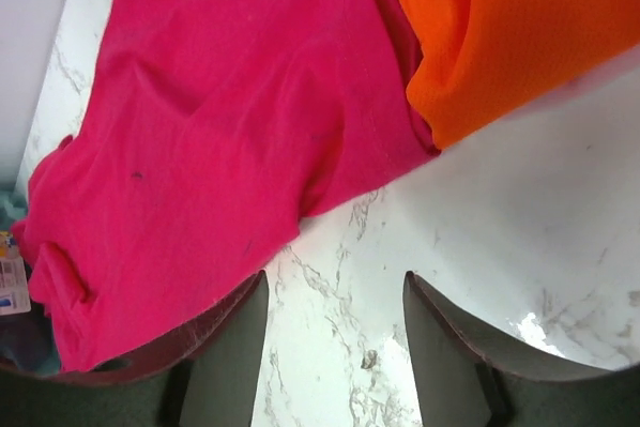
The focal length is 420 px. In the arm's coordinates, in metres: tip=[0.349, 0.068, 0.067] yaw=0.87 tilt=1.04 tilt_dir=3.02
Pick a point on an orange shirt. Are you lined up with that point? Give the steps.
Orange shirt: pixel (535, 33)
Where the gripper would land if lowered vertically: (417, 267)
Gap right in the image ≈ 0.068 m
Gap up in the image ≈ 0.068 m
Image right, in the arm's axes = (cos(yaw), sin(yaw)) = (cos(0.87), sin(0.87)) = (0.645, 0.764)
Image up, in the arm's axes = (-sin(yaw), cos(yaw)) = (-0.764, 0.645)
Move = gap right * image right + gap up * image up = 0.068 * (0.645, 0.764) + 0.068 * (-0.764, 0.645) = (-0.008, 0.096) m
Target = tip + move = (0.349, 0.068) + (-0.008, 0.096) = (0.341, 0.164) m
Distance to move = sqrt((-0.008)^2 + 0.096^2) = 0.096 m
Lined up (within 0.02 m)? 0.096 >= 0.02, so no
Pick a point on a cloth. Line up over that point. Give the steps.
Cloth: pixel (215, 131)
Where the gripper would land if lowered vertically: (417, 267)
Gap right in the image ≈ -0.142 m
Gap up in the image ≈ 0.075 m
Image right, in the arm's axes = (cos(yaw), sin(yaw)) = (cos(0.87), sin(0.87)) = (0.645, 0.764)
Image up, in the arm's axes = (-sin(yaw), cos(yaw)) = (-0.764, 0.645)
Move = gap right * image right + gap up * image up = -0.142 * (0.645, 0.764) + 0.075 * (-0.764, 0.645) = (-0.149, -0.060) m
Target = tip + move = (0.349, 0.068) + (-0.149, -0.060) = (0.200, 0.008) m
Distance to move = sqrt((-0.149)^2 + (-0.060)^2) = 0.161 m
Already lined up (within 0.02 m)? 0.161 >= 0.02, so no
